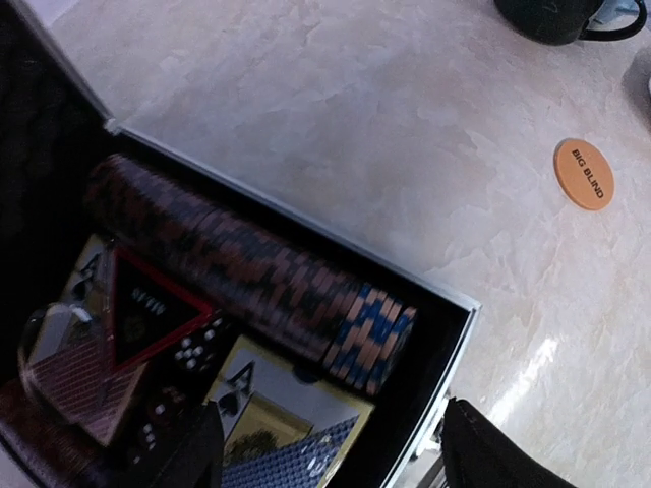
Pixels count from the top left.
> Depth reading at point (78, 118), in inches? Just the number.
5.6
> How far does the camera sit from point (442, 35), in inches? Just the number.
8.5
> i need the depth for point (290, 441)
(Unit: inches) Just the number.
5.3
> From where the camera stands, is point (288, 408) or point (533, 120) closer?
point (288, 408)
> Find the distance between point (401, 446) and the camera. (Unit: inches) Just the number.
4.8
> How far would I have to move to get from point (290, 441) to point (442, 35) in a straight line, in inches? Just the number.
10.3
